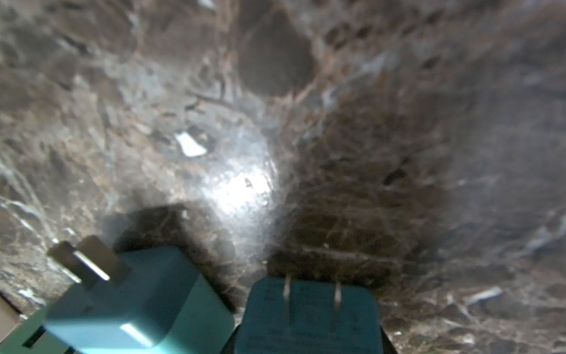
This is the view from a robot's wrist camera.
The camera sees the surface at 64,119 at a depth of 7 centimetres.
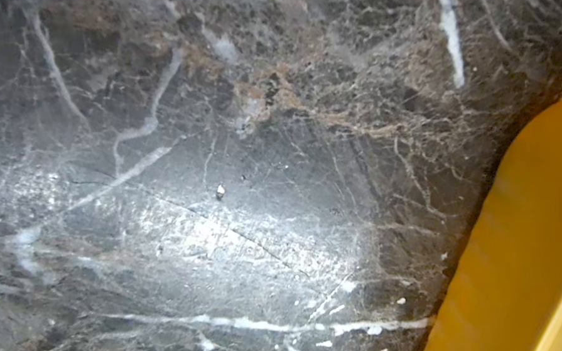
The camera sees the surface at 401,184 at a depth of 19 centimetres.
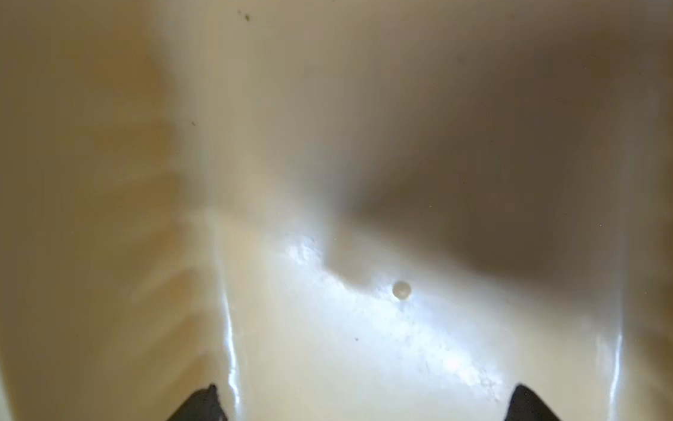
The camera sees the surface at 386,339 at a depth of 14 centimetres.
